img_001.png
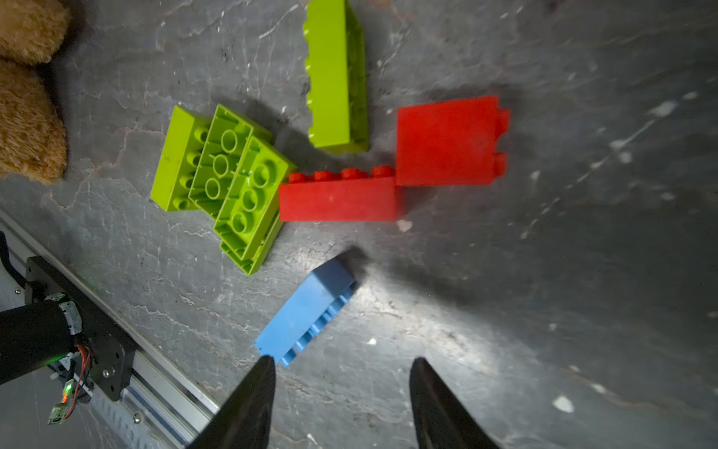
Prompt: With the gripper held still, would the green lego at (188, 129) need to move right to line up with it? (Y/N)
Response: Y.

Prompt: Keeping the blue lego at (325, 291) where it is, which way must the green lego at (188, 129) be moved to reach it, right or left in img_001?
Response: Right.

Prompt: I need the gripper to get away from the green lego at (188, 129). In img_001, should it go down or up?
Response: Down.

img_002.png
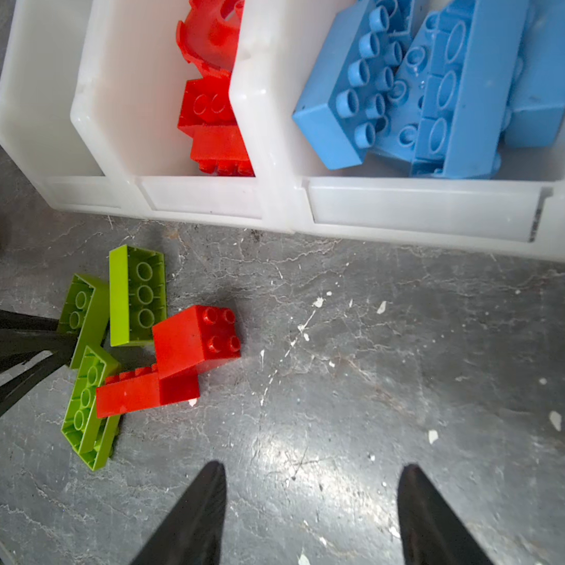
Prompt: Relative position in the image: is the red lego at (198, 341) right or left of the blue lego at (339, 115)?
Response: Left.

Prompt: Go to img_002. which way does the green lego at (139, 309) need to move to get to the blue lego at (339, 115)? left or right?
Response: Right.

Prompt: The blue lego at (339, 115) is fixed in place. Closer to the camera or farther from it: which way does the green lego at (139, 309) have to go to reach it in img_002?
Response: Closer.

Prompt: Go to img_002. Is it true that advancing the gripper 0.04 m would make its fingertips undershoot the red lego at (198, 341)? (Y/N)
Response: Y.

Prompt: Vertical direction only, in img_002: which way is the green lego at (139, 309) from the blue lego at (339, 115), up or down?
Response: Down.

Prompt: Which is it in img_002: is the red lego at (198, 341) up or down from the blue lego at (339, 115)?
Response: Down.

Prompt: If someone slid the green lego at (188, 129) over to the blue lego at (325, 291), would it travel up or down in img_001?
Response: Down.

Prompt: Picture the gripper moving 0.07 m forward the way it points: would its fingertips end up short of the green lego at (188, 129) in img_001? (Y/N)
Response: Y.

